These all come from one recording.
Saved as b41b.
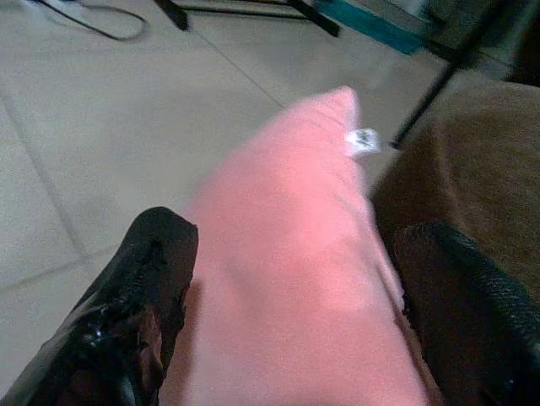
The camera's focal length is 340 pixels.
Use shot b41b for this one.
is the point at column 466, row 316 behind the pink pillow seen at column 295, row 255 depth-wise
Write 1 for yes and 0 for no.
0
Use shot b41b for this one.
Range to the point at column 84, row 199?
54.4 cm
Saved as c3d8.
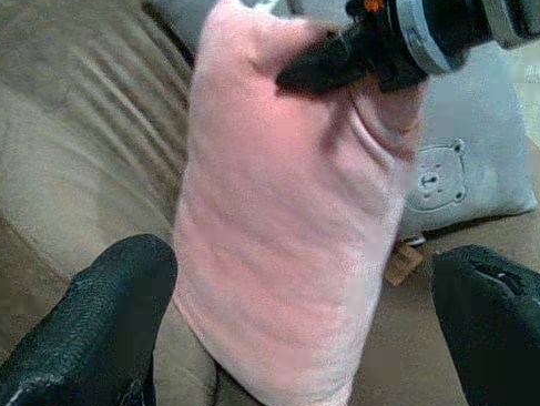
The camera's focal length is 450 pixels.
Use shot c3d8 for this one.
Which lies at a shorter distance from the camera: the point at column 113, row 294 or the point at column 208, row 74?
the point at column 113, row 294
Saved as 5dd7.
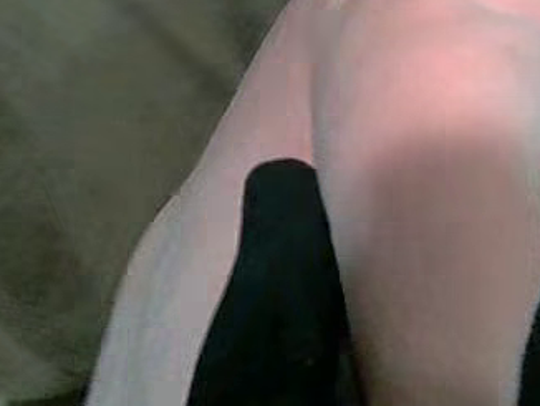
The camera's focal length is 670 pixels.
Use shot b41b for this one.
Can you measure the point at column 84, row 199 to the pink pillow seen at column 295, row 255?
52.8 cm
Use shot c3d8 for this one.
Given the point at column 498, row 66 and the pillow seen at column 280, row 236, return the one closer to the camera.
the pillow seen at column 280, row 236
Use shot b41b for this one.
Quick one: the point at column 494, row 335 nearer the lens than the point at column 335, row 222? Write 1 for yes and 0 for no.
1
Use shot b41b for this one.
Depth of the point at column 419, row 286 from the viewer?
8.7 cm
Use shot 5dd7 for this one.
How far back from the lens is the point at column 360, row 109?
6.9 cm
